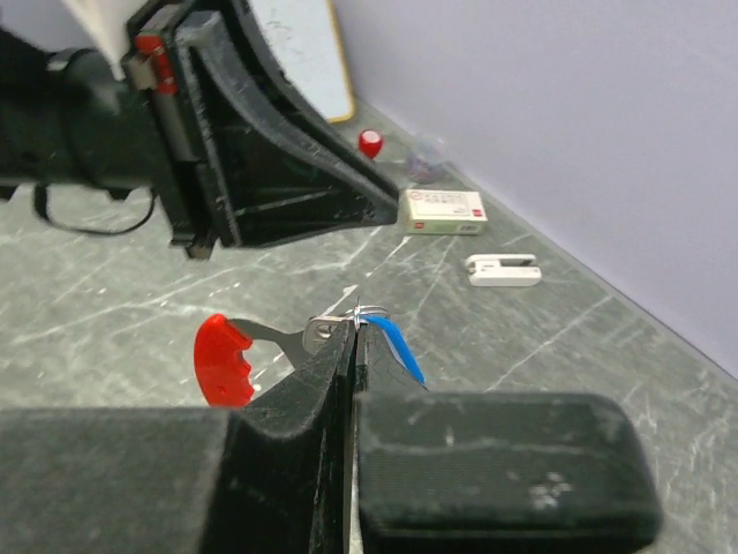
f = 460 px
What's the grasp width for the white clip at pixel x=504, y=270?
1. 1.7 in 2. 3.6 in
1. 1.7 in

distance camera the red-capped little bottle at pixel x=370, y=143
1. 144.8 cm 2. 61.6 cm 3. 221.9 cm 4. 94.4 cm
2. 61.6 cm

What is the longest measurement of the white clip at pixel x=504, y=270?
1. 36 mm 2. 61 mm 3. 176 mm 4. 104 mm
4. 104 mm

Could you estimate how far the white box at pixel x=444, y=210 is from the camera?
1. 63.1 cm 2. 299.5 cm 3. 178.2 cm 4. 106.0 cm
1. 63.1 cm

